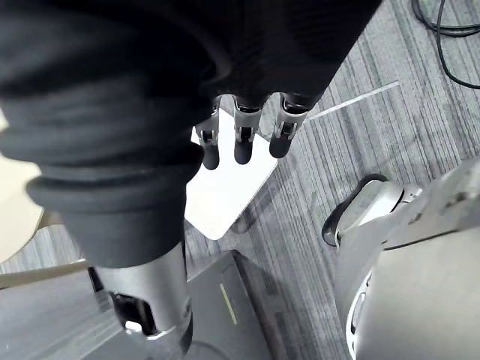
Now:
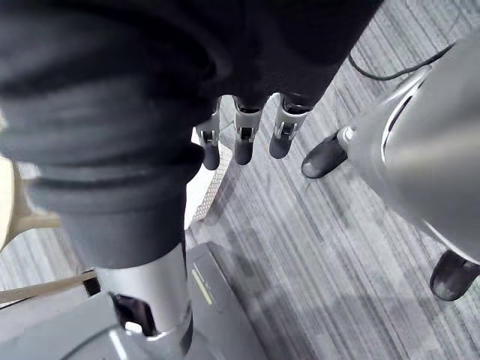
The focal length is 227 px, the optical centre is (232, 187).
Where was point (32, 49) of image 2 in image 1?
on the gripper
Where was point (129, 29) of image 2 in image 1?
on the gripper
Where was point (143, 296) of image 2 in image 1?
on the gripper
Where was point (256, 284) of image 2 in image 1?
[279, 303]
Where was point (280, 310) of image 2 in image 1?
[300, 335]
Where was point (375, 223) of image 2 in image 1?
hidden
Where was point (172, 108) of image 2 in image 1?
on the gripper
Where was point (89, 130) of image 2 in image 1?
on the gripper
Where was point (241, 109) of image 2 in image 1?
on the gripper
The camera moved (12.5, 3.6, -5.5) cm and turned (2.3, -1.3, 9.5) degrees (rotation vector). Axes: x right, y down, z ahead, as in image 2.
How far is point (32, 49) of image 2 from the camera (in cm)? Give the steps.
In image 1: it moves with the camera, so can't triangulate
Estimated depth ≈ 3.5 cm
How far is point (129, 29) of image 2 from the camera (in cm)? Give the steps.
In image 1: it moves with the camera, so can't triangulate
Estimated depth ≈ 4.0 cm
